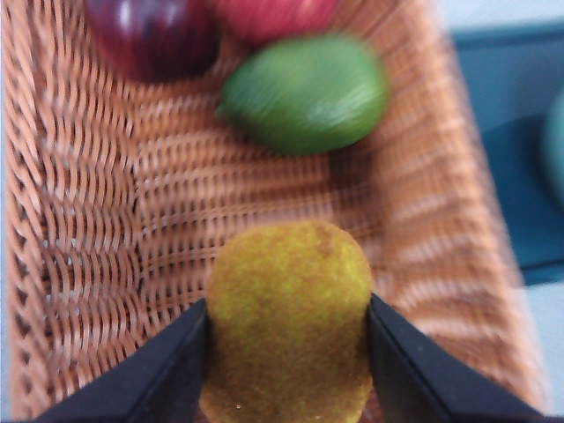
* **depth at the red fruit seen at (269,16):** 19.0 centimeters
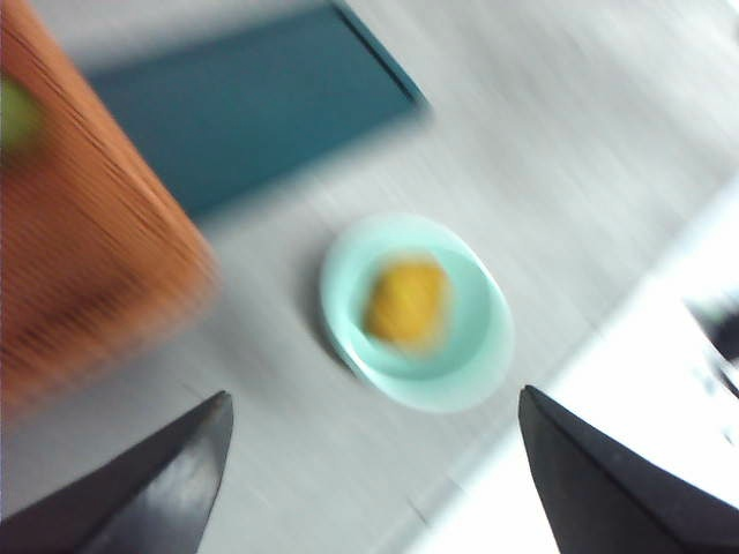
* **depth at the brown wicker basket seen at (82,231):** 32.3 centimeters
